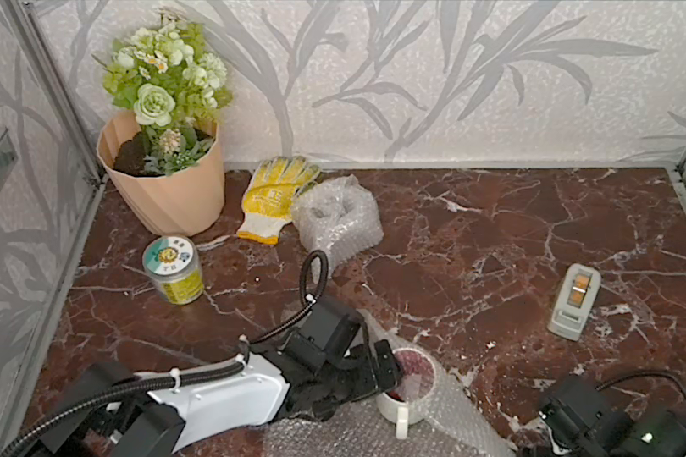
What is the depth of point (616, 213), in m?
1.162
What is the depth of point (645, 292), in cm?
104.8
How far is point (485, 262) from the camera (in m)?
1.092
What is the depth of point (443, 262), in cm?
109.2
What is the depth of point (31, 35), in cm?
100.4
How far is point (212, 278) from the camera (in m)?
1.067
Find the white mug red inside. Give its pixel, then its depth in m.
(405, 403), 0.834 m
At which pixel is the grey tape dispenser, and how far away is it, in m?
(569, 313), 0.983 m
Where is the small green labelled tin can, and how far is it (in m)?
(174, 267), 0.978 m
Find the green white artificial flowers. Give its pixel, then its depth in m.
(161, 72), 0.951 m
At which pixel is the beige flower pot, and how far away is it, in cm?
(182, 202), 101.7 cm
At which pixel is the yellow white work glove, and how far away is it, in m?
(274, 184), 1.196 m
